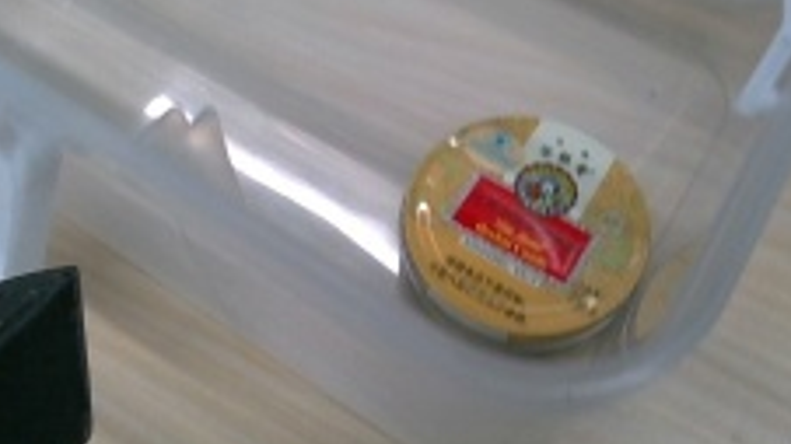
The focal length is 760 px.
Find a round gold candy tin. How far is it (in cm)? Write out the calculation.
Location: (523, 208)
Edges: (416, 175), (635, 285)
Span in pixels = √((635 - 416)² + (285 - 175)²) = 245 px
Actual span ≈ 6.8 cm
Distance = focal length × actual span / span in pixels = 760 × 6.8 / 245 = 21.1 cm
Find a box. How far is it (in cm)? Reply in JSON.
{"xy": [166, 19], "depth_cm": 28.6}
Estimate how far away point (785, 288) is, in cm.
23.5
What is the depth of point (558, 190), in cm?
21.8
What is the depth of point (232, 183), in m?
0.253
